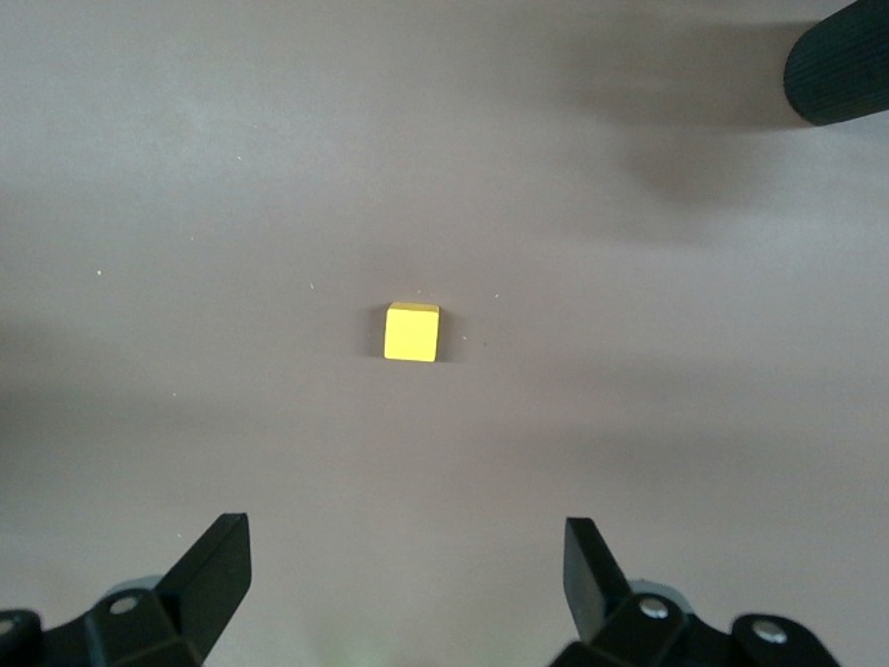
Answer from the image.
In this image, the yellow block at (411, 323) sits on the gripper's left.
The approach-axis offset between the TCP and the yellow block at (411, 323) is 36.0 cm.
